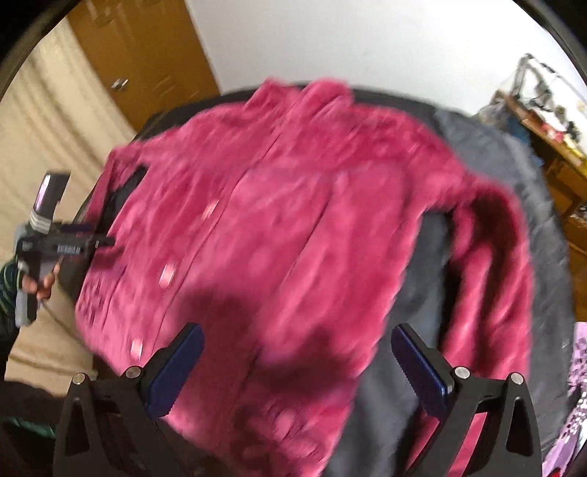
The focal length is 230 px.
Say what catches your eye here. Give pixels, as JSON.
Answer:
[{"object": "wooden door", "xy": [147, 66]}, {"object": "dark table cover", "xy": [514, 176]}]

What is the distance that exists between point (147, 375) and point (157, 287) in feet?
0.746

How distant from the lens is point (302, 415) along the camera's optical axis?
0.171 meters

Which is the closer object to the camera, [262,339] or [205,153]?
[262,339]

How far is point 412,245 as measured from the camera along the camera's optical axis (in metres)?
0.232

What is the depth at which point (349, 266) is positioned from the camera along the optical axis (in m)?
0.231

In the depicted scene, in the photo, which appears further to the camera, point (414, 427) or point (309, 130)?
point (309, 130)

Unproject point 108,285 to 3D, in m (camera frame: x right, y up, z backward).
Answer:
(-0.316, -0.048, -0.276)

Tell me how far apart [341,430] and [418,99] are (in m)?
0.625

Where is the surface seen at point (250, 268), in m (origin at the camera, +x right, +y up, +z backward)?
(-0.054, -0.013, -0.249)

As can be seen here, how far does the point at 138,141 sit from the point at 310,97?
57.0cm

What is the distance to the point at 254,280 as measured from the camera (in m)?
0.242

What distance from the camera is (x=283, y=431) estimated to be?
16.8 cm

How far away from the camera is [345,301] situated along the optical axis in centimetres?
21.6

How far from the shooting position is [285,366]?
0.646 feet

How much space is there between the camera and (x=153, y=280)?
258 mm

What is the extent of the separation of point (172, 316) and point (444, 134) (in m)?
0.529

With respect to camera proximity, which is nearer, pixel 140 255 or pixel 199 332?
pixel 199 332
